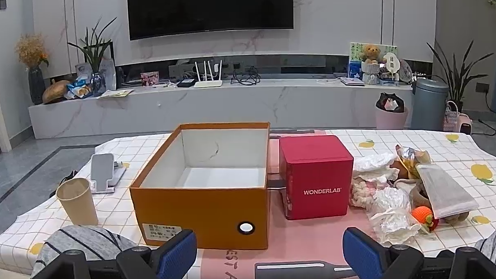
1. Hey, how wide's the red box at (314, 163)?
11.9 cm
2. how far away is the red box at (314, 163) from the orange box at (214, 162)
29.8 cm
